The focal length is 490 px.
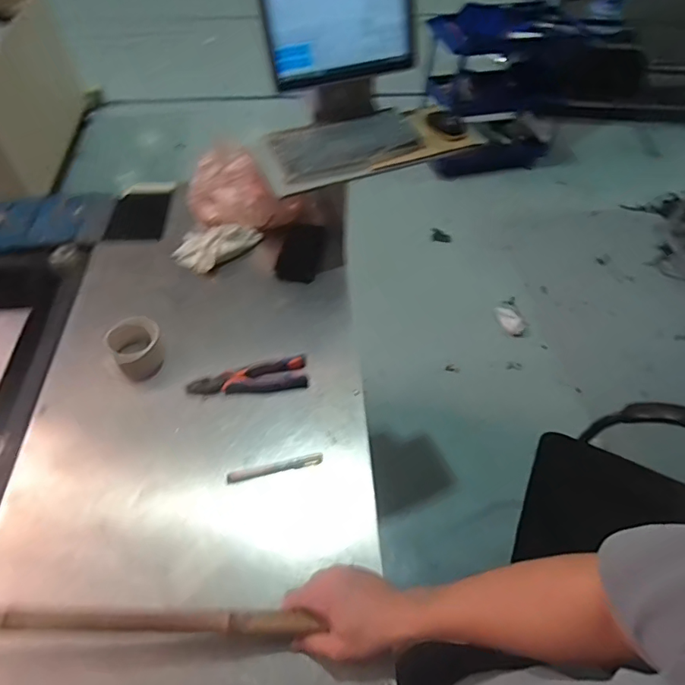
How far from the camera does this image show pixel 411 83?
7.518 ft

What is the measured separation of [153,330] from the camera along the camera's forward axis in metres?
0.796

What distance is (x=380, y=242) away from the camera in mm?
2416

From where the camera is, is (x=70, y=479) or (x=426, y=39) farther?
(x=426, y=39)

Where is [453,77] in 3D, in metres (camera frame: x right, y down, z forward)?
(0.473, -1.129, 2.093)

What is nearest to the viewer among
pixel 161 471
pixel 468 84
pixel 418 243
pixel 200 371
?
pixel 161 471

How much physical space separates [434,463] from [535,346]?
66.2 centimetres

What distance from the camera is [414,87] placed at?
2.278 meters

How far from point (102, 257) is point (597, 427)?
1.131 metres

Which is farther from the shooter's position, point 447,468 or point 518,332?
point 518,332

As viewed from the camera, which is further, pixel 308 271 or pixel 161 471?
pixel 308 271

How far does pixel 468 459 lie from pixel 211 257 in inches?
45.73

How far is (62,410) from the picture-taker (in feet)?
2.400

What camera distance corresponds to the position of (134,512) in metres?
0.664

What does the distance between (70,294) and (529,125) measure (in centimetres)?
237.5

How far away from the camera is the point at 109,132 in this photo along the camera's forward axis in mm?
2479

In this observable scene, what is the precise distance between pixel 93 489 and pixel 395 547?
0.968 meters

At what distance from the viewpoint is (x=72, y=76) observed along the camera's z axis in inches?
89.85

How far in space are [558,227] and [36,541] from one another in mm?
2354

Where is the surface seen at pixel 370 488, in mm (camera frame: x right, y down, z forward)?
(40, 208, 699)

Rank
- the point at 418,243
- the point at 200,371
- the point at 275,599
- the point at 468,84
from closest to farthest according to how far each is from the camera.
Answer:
the point at 275,599 < the point at 200,371 < the point at 468,84 < the point at 418,243

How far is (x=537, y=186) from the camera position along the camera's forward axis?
2.458 meters

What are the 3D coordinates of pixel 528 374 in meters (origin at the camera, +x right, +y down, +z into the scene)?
(0.694, 0.120, 1.832)
